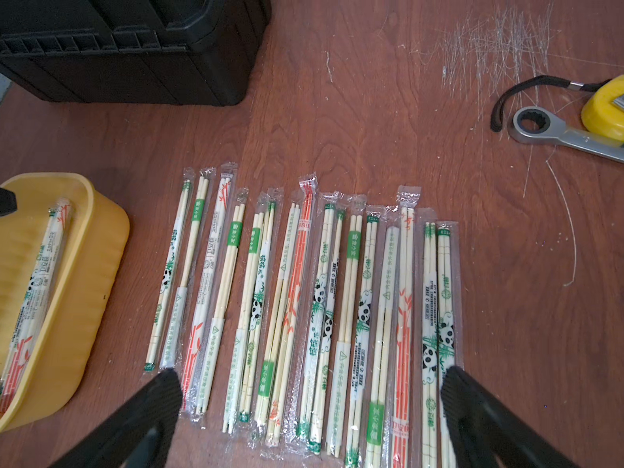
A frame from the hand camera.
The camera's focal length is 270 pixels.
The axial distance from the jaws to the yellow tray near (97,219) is one hundred ninety-three millimetres.
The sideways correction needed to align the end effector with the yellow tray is two hundred thirty-three millimetres left.
